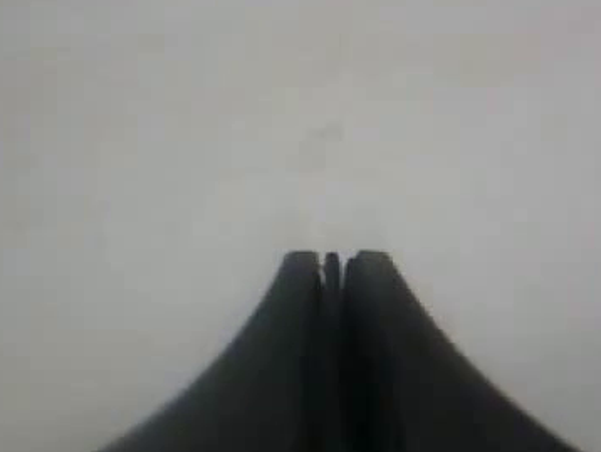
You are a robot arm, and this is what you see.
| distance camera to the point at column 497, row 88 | 0.37 meters. |
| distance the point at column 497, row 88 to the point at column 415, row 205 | 0.07 meters. |
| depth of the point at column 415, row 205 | 0.37 meters. |
